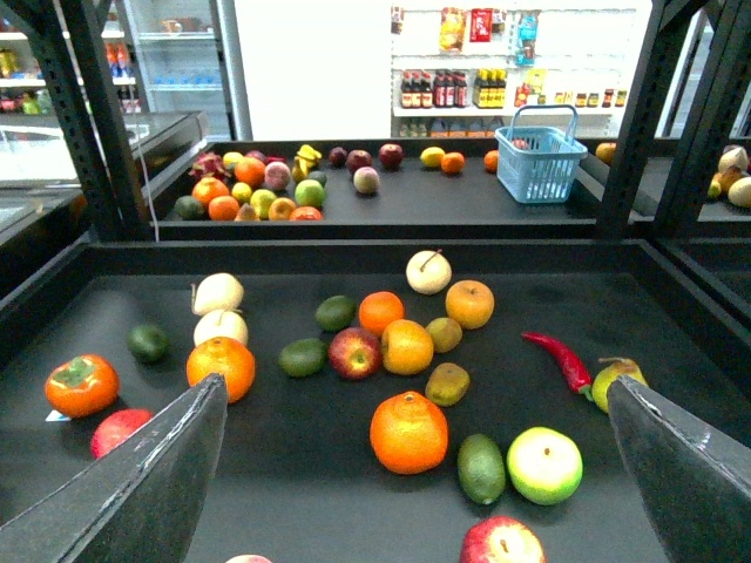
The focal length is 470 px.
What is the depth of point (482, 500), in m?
0.529
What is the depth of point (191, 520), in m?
0.084
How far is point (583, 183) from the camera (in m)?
1.320
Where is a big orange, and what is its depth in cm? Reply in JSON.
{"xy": [407, 433], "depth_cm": 54.3}
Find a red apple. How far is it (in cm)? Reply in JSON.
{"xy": [353, 351], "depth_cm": 68.7}
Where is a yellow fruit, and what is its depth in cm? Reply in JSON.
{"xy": [407, 346], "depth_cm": 69.7}
